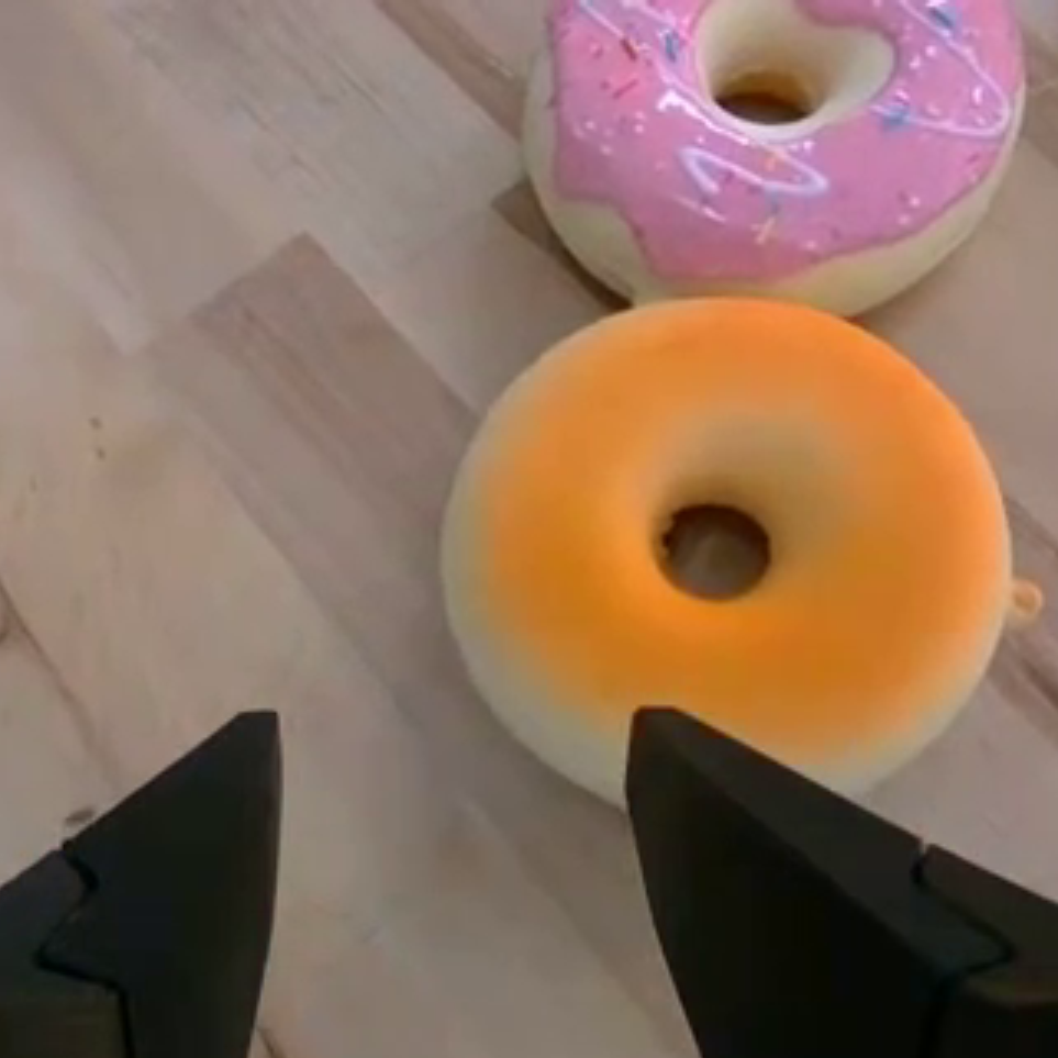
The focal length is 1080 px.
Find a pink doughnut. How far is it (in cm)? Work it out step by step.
Location: (776, 133)
Opposite edges: (525, 158), (1010, 158)
Apparent size = 1010 - 525 = 485 px
True size ~ 7.8 cm
Depth = focal length * true size / apparent size = 1080 * 7.8 / 485 = 17.4 cm
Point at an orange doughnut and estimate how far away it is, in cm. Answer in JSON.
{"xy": [730, 578], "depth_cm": 17.2}
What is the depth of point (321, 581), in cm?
19.4
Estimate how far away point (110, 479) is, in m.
0.203
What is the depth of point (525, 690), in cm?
15.5
